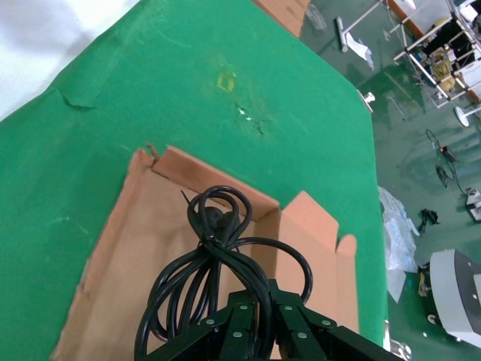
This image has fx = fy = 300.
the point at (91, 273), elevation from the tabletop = 4 cm.
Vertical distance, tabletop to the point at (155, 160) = 2 cm.
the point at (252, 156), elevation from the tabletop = 0 cm.
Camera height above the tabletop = 34 cm.
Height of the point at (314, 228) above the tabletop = 3 cm.
